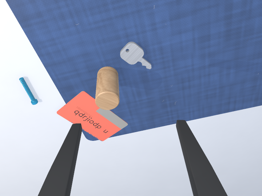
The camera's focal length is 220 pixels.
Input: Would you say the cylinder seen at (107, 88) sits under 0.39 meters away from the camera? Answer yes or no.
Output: Yes
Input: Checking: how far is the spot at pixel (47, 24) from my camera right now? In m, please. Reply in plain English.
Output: The spot at pixel (47, 24) appears at a camera distance of 0.213 meters.
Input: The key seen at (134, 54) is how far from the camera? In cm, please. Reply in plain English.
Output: The distance from the camera to the key seen at (134, 54) is 23.8 centimeters.
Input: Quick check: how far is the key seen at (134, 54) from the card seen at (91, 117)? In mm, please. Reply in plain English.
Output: From the key seen at (134, 54) to the card seen at (91, 117) it is 110 millimeters.
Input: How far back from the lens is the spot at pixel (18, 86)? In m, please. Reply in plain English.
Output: The spot at pixel (18, 86) lies at roughly 0.259 meters from the camera.
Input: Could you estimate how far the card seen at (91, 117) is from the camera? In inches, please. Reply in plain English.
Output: In camera coordinates, the card seen at (91, 117) has a depth of 11.7 inches.
